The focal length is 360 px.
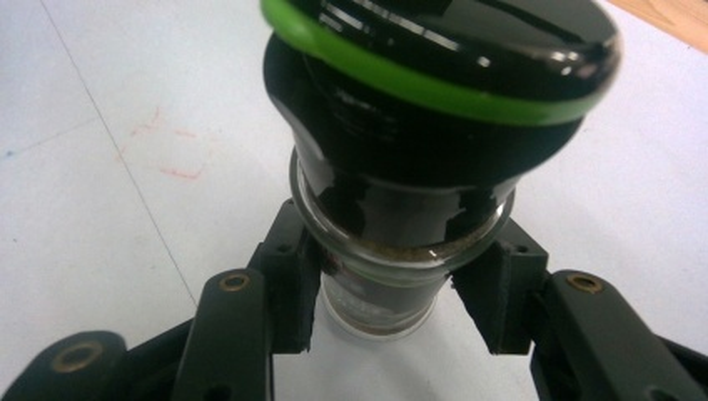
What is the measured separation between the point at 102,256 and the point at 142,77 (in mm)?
102

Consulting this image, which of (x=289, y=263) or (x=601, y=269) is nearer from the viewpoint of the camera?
(x=289, y=263)

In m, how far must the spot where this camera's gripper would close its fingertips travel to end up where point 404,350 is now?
0.049

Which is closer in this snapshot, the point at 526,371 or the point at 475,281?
the point at 475,281

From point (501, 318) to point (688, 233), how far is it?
132 mm

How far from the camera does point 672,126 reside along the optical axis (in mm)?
177

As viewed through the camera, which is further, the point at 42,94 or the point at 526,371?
the point at 42,94

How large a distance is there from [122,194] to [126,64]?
0.086 meters

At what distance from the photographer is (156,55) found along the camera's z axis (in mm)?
201

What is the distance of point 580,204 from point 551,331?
0.111 metres

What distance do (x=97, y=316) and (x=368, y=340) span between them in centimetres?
9.9

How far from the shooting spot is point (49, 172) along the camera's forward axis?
0.163 metres

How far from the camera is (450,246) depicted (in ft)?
0.214

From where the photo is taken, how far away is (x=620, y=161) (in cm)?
16.7

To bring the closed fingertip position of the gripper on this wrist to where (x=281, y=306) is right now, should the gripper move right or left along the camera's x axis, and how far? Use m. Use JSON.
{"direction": "left", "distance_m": 0.023}

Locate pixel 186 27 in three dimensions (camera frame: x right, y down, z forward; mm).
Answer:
(-99, -102, 213)

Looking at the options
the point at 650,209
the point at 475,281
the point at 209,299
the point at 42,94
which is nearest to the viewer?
the point at 209,299

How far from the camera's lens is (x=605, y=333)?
5.5 cm

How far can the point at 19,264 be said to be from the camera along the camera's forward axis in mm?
141

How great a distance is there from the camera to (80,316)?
0.132 metres

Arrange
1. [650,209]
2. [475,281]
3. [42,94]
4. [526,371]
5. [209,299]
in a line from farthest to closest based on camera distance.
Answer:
[42,94], [650,209], [526,371], [475,281], [209,299]

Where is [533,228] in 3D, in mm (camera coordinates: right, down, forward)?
(75, 12, 150)

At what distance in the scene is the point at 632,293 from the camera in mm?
137

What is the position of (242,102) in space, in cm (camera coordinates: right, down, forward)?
(-5.6, -4.9, 18.4)

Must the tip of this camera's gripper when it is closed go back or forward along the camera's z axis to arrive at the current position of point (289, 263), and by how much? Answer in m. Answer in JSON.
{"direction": "back", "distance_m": 0.040}

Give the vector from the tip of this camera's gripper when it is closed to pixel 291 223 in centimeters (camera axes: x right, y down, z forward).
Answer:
(-2.3, -0.1, -2.8)

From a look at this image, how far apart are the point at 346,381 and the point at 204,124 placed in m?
0.133
